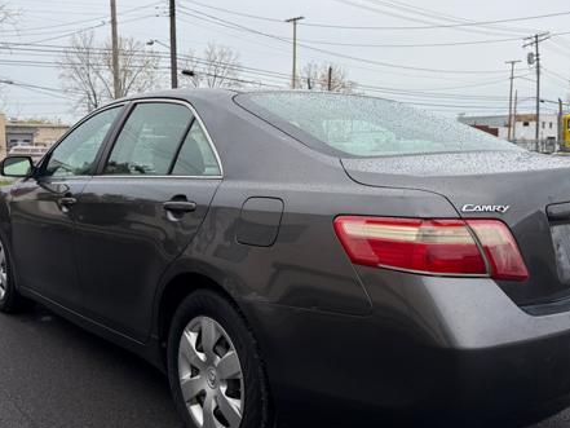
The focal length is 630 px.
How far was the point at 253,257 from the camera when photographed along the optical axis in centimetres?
233

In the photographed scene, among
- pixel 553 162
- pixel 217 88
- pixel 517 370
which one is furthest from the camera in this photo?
pixel 217 88

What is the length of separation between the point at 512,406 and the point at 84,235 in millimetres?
2391

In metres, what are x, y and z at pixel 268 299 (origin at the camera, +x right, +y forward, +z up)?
(-0.06, 2.26, -0.30)

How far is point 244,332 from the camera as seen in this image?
2.37 meters

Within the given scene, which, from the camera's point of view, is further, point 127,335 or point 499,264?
point 127,335

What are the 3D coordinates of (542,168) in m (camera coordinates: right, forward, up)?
(0.93, 2.25, 0.16)

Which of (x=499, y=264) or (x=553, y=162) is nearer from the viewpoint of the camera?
(x=499, y=264)

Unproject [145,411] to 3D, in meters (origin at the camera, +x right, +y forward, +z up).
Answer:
(-0.69, 3.19, -0.98)

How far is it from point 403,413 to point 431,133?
1.47m

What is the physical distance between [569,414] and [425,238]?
1.76 meters

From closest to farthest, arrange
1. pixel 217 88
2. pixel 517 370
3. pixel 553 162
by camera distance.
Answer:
pixel 517 370 < pixel 553 162 < pixel 217 88

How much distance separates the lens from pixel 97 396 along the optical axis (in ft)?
11.1

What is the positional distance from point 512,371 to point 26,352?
3.19m

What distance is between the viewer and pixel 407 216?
1.99m

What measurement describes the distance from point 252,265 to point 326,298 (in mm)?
355

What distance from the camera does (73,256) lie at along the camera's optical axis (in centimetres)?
361

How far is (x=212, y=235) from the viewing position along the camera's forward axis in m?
2.53

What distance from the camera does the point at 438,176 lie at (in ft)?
6.86

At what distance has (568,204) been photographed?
217cm

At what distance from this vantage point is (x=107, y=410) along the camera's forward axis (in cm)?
320

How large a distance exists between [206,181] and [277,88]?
832mm

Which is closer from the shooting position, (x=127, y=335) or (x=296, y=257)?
(x=296, y=257)
